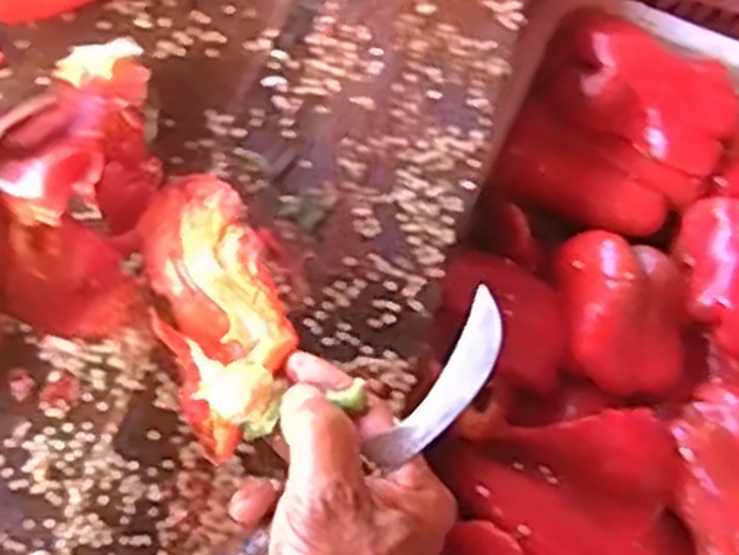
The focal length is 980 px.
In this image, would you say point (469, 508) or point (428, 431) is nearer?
point (428, 431)

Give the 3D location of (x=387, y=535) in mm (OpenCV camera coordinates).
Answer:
(7, 101, 391)

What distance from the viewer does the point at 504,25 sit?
1.922 ft

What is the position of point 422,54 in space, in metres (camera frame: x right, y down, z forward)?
(0.031, -0.131, 0.576)

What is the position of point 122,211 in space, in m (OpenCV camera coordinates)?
(-0.128, -0.034, 0.503)

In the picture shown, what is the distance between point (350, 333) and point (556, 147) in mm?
222

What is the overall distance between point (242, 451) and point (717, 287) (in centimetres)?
31.3

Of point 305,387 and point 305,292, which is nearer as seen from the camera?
point 305,387

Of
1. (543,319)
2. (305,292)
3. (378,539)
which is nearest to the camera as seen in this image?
(378,539)

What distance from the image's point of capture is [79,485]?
1.665 feet

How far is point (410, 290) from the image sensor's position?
0.542 meters

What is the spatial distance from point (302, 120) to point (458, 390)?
21.5cm

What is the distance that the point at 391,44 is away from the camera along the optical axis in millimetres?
576

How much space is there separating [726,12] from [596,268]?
0.965ft

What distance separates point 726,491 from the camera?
22.89 inches

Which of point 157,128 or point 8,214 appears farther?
point 157,128

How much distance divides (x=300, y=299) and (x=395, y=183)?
8.5 centimetres

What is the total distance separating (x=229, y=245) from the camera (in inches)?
17.07

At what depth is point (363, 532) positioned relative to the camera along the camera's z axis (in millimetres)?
387

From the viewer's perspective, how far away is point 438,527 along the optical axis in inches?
16.03

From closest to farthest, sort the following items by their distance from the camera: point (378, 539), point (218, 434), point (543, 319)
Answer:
point (378, 539)
point (218, 434)
point (543, 319)

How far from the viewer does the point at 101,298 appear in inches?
17.77

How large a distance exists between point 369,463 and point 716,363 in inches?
12.51
